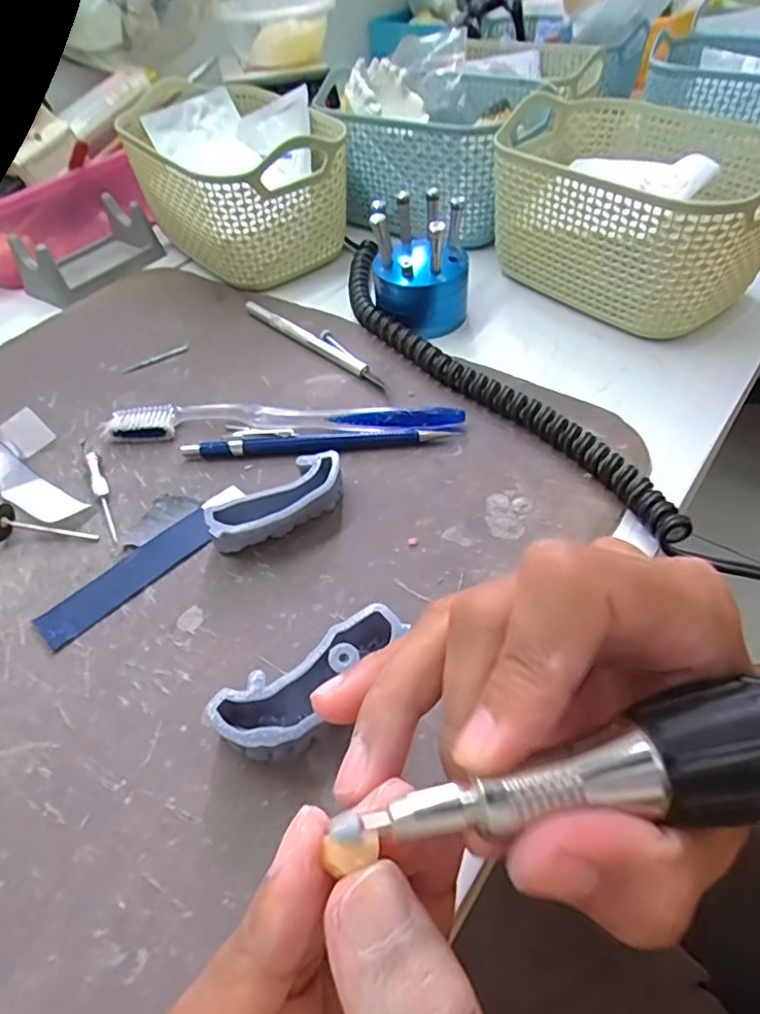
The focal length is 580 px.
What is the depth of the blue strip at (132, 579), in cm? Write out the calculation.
Opposite edges: (41, 639), (205, 523)
True span parallel to the image plane ≈ 8.7 cm
Apparent span = √((205 − 41)² + (639 − 523)²) = 201 px
Distance from the camera = focal length × true span ÷ apparent span = 580 × 8.7 ÷ 201 = 25.1 cm
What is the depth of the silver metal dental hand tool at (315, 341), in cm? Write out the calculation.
Opposite edges: (246, 303), (381, 382)
True span parallel to the image plane ≈ 9.7 cm
Apparent span = √((381 − 246)² + (382 − 303)²) = 156 px
Distance from the camera = focal length × true span ÷ apparent span = 580 × 9.7 ÷ 156 = 36.1 cm
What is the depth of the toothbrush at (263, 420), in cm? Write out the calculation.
Opposite edges: (104, 425), (464, 411)
True span parallel to the image plane ≈ 19.1 cm
Apparent span = √((464 − 104)² + (425 − 411)²) = 360 px
Distance from the camera = focal length × true span ÷ apparent span = 580 × 19.1 ÷ 360 = 30.8 cm
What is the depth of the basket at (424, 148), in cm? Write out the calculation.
Opposite edges: (318, 90), (534, 90)
True span parallel to the image plane ≈ 16.7 cm
Apparent span = 534 − 318 = 216 px
Distance from the camera = focal length × true span ÷ apparent span = 580 × 16.7 ÷ 216 = 44.8 cm
